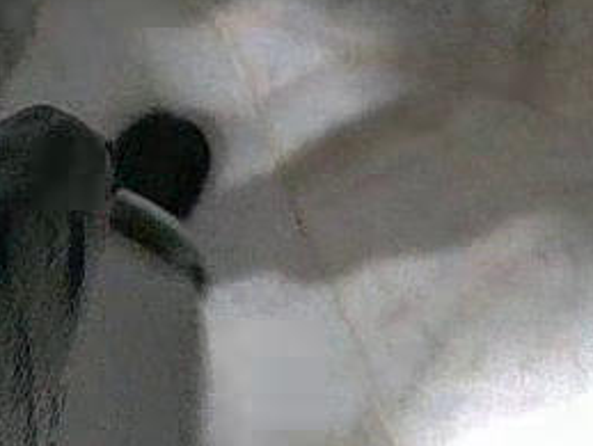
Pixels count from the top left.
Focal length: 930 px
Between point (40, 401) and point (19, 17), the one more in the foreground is point (40, 401).
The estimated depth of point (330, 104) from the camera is 63.2 cm.
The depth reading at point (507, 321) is 66.8 cm.
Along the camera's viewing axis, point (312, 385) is 65.9 cm out.
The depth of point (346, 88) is 63.2 cm.
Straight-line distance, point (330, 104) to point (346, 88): 1.6 cm.
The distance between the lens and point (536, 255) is 67.0 cm.
